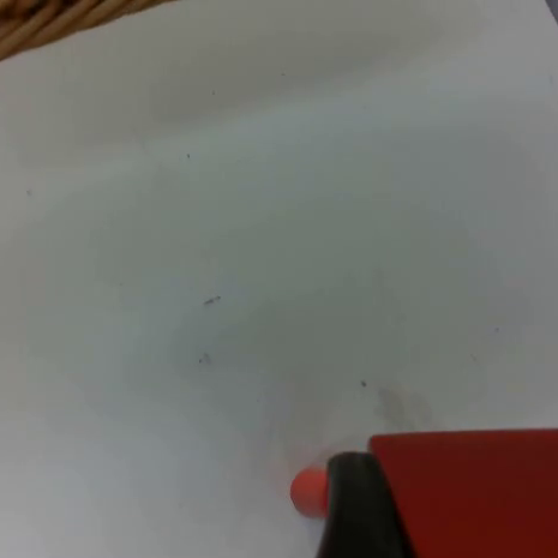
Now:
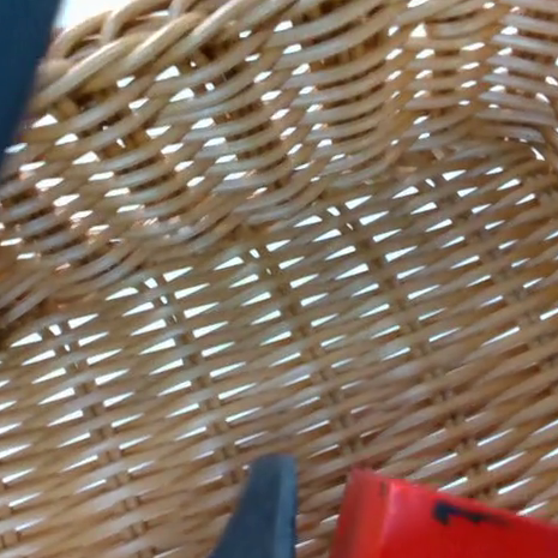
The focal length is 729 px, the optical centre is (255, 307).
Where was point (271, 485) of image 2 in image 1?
on the gripper
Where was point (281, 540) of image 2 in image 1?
on the gripper
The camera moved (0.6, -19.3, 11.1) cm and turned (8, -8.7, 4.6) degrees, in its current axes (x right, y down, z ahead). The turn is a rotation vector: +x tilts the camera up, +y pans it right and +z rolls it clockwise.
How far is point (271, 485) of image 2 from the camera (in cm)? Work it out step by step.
Same point in image 1: it moves with the camera, so can't triangulate
Estimated depth ~ 10.2 cm
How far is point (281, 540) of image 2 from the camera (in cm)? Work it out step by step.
Same point in image 1: it moves with the camera, so can't triangulate
Estimated depth ~ 8.7 cm
